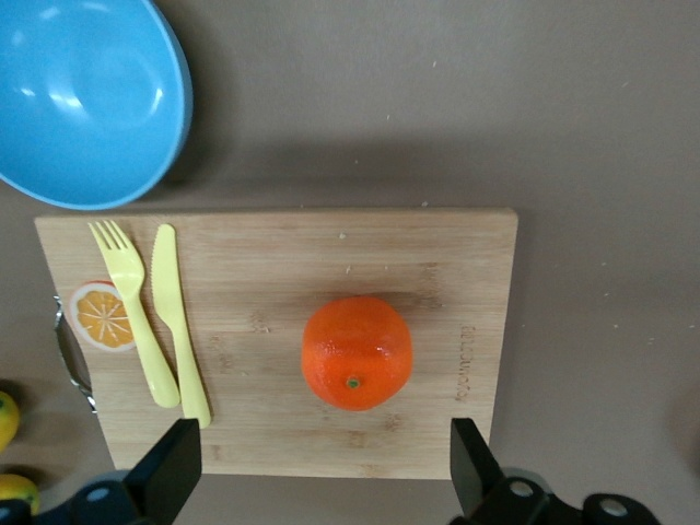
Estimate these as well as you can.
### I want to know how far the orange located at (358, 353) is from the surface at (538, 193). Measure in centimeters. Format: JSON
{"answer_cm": 16.1}

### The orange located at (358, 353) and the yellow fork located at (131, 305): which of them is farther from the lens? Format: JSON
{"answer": "yellow fork"}

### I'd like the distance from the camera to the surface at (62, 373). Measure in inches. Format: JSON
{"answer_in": 14.0}

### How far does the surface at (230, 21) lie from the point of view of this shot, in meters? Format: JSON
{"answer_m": 0.251}

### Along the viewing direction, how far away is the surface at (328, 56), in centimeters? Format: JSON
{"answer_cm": 25.6}

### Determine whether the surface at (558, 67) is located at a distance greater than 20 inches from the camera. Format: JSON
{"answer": false}

